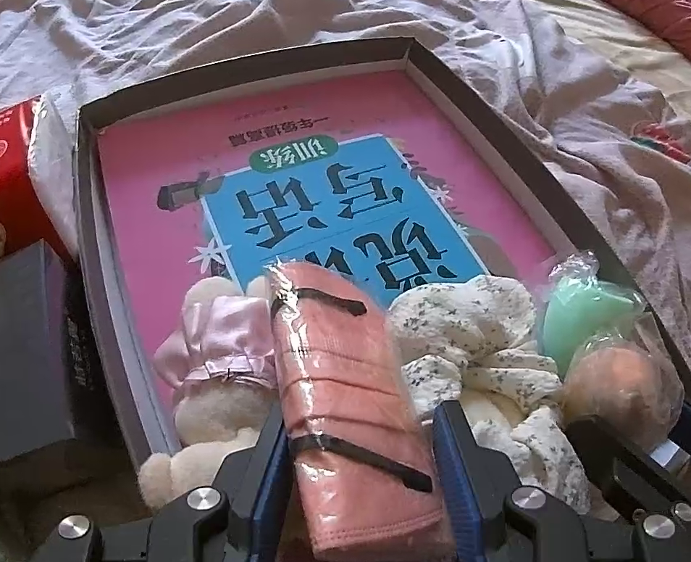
Operator: What's the depth of the surface at (681, 367) in this frame? Give it in inches. Digits only.
Robot: 6.5
Operator: How far does the camera sit from the surface at (618, 151)? Give it in inches. Digits only.
Robot: 10.2
Operator: Find which of the surface at (261, 217) and the surface at (538, 441) lies farther from the camera.
Robot: surface at (261, 217)
Operator: Tell which is farther away: the surface at (215, 561) or the surface at (411, 408).
Robot: surface at (411, 408)
Operator: How far is the surface at (251, 139) from where the picture was taken? Give it in inches. Digits only.
Robot: 9.4
